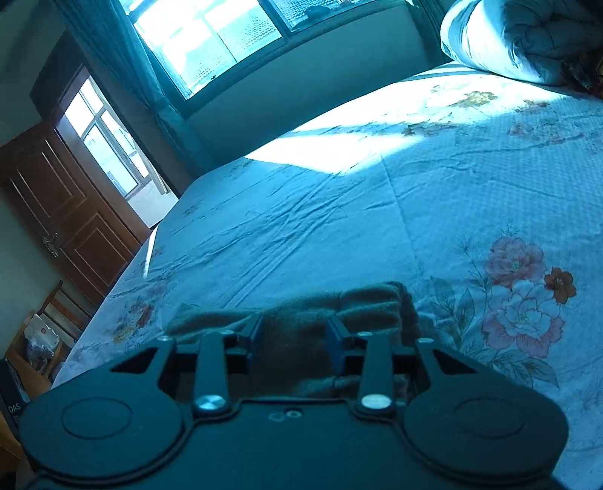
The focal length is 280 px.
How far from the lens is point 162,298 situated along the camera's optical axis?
501 mm

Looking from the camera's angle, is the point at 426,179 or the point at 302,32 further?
the point at 302,32

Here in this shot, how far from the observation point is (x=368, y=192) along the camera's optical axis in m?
0.38

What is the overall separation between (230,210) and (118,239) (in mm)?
1813

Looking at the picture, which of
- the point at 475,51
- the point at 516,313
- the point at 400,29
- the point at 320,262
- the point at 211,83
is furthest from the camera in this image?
the point at 211,83

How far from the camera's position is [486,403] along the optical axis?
50mm

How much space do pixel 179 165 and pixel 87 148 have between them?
112.0 centimetres

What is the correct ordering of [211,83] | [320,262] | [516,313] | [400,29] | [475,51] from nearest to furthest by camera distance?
1. [516,313]
2. [320,262]
3. [475,51]
4. [400,29]
5. [211,83]

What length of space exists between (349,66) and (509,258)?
141.5cm

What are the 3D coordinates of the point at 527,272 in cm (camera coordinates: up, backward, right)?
(-1.1, -16.3, 18.0)

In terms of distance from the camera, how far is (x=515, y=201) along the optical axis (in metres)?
0.21

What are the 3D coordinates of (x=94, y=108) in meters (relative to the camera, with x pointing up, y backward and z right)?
(2.029, -2.703, -2.744)

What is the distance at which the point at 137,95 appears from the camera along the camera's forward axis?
1.28m

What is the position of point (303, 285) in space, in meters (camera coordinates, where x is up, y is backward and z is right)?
(-0.031, -0.312, 0.009)

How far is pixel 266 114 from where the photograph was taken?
54.92 inches

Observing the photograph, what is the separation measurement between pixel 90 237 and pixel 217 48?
1621 millimetres

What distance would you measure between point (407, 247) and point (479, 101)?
16.66 inches

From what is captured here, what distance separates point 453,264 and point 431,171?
0.17m

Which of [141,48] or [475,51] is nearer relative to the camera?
[475,51]

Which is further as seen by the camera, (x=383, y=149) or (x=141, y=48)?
(x=141, y=48)

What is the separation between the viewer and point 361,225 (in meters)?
0.34

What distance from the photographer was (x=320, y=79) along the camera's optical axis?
4.115 feet

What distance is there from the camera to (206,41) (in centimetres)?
130.7
